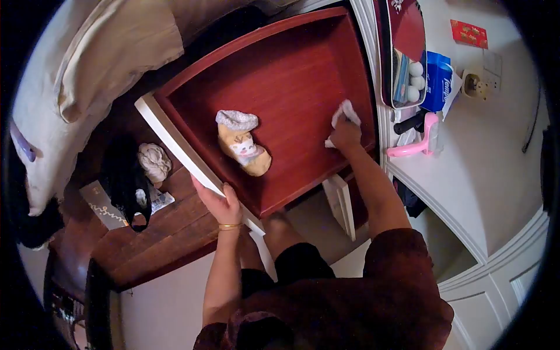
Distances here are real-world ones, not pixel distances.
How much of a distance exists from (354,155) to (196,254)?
4.042 feet

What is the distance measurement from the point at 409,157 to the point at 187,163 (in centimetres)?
52.2

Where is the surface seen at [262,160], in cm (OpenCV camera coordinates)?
(-5.2, -2.9, 50.6)

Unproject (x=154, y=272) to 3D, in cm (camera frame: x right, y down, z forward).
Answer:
(-107.9, 86.5, 106.9)

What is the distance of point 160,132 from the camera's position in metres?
0.24

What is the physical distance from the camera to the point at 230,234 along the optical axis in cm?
35.8

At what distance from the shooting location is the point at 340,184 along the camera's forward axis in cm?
51.2

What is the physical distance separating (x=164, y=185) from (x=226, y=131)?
0.64 m

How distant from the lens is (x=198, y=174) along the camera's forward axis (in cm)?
31.3

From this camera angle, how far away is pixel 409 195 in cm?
50.0

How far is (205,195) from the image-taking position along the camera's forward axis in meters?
0.34

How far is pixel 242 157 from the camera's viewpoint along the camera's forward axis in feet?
1.50

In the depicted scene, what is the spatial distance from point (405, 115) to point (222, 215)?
47.4 centimetres

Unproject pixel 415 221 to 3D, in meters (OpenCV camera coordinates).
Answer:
(0.648, 0.242, 0.659)

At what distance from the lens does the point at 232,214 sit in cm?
35.3

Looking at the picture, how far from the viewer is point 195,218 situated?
1.03 m
